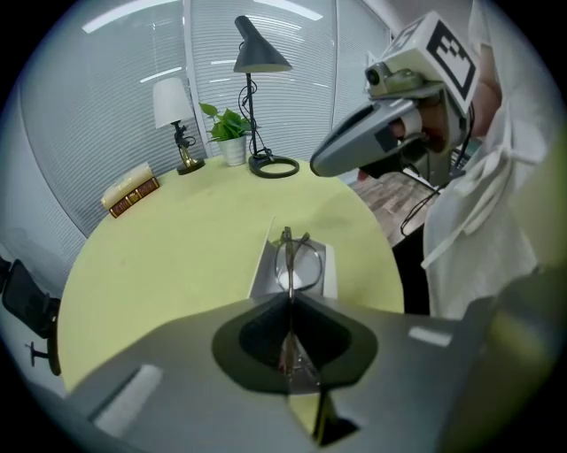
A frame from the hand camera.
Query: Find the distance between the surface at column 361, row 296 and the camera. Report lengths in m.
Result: approx. 0.138 m
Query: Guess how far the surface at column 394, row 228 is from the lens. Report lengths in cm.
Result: approx. 119.3 cm
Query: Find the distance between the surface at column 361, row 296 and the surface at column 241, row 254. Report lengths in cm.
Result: approx. 17.2 cm
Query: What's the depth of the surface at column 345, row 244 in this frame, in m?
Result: approx. 0.194 m
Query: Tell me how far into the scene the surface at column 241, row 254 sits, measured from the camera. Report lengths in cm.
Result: approx. 19.0 cm
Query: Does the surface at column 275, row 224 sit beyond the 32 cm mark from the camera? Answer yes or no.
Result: no
